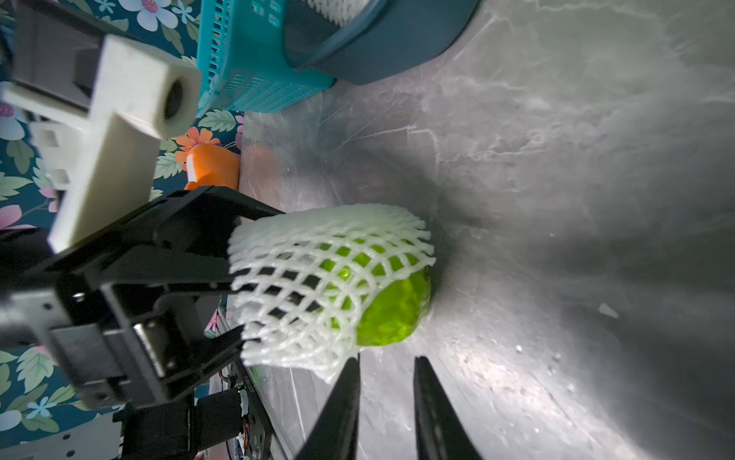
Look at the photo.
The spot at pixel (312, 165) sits 31.3 centimetres from the camera.
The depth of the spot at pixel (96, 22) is 9.5 centimetres.
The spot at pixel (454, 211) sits 15.9 centimetres from the camera.
